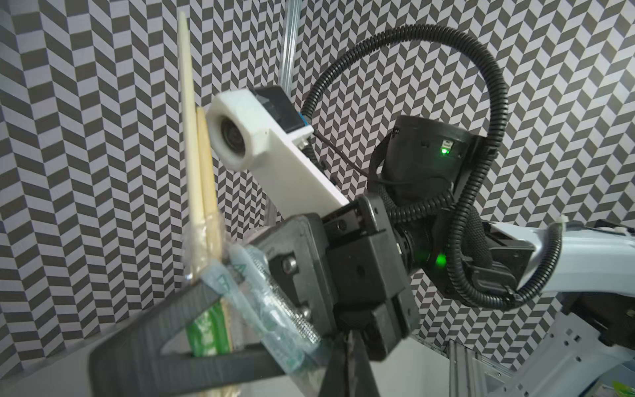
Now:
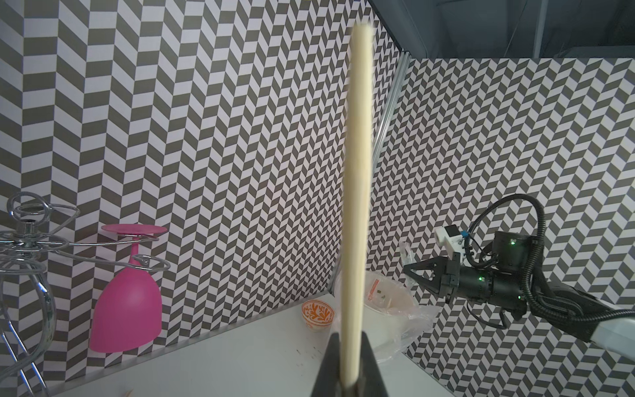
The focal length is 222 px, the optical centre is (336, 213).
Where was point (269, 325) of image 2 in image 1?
hidden
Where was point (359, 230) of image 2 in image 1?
moved
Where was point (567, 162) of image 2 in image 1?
hidden
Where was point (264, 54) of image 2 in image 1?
out of view
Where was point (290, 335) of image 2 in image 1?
hidden
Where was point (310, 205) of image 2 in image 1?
hidden
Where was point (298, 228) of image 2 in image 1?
hidden
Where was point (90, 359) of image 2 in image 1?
out of view
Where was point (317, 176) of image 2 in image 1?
hidden
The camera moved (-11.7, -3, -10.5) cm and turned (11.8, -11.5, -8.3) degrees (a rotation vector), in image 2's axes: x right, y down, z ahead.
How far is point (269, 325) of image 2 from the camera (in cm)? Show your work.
Match in image 1: hidden, so can't triangulate
Estimated depth ≈ 65.3 cm
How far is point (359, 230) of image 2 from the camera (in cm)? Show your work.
Match in image 1: it moved, so can't triangulate
Estimated depth ≈ 5.7 cm
